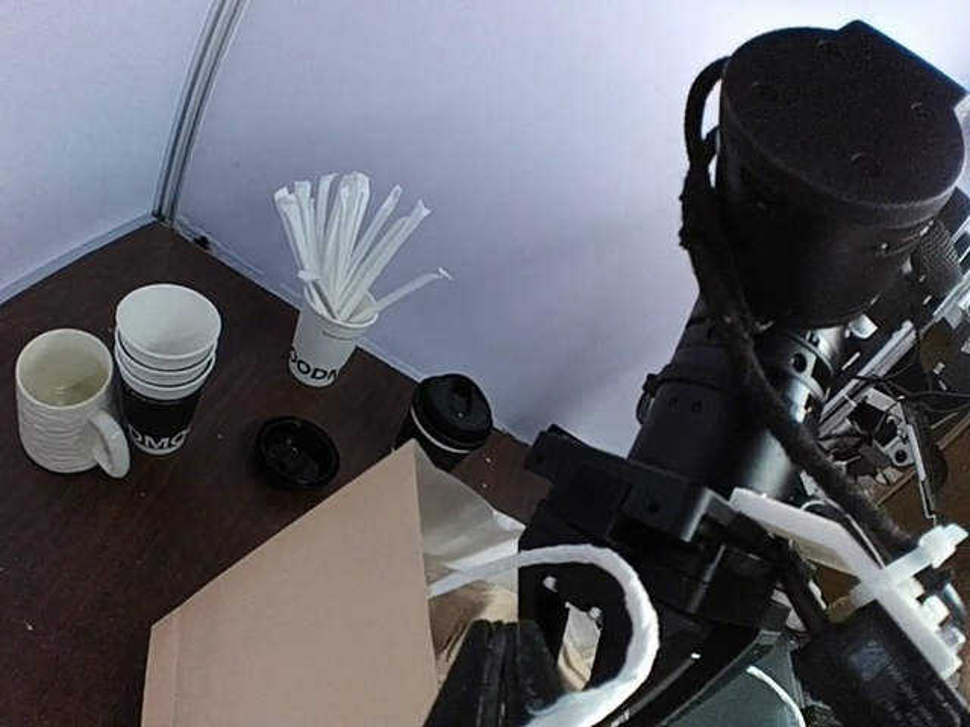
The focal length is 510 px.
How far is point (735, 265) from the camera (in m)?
0.11
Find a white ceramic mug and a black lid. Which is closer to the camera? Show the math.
White ceramic mug: pixel (65, 367), depth ≈ 33.4 cm
Black lid: pixel (449, 405), depth ≈ 49.5 cm
Comparison: 33.4 < 49.5
Closer: white ceramic mug
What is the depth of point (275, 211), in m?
0.66
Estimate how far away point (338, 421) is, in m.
0.56
